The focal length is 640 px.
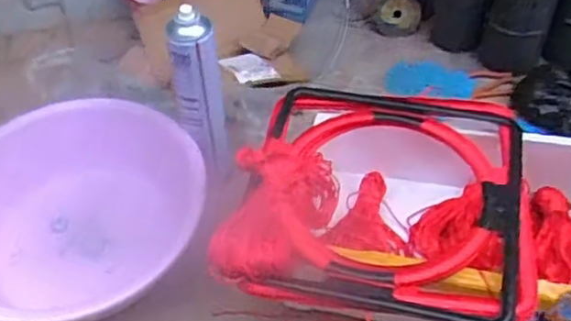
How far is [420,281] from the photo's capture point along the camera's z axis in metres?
0.733

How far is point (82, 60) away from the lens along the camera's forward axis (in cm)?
111.3

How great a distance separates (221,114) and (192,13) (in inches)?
5.92

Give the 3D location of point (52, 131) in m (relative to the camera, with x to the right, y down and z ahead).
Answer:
(-0.369, -0.046, 1.002)

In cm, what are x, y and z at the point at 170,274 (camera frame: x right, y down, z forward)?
(-16.6, 16.3, 92.3)

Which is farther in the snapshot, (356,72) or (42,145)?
(356,72)

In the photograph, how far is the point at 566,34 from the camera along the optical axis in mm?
1159

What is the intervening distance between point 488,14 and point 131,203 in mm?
721

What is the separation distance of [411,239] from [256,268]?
29.5 cm

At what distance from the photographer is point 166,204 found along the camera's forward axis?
101.6cm

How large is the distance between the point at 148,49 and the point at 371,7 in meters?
0.489

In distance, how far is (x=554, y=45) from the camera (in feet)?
3.821

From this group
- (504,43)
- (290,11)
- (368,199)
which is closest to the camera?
(368,199)

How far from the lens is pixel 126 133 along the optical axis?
102.3cm

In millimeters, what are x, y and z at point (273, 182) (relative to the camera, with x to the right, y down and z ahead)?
(-15, 28, 797)

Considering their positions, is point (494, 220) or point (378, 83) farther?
point (378, 83)

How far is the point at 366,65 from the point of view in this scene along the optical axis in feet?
3.981

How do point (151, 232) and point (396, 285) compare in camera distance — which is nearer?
point (396, 285)

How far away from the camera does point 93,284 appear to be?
38.18 inches

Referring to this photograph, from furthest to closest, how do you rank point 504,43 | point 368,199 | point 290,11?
point 290,11
point 504,43
point 368,199

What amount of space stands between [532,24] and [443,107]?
0.351 metres

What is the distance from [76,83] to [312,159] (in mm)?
496

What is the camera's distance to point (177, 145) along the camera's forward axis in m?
1.025
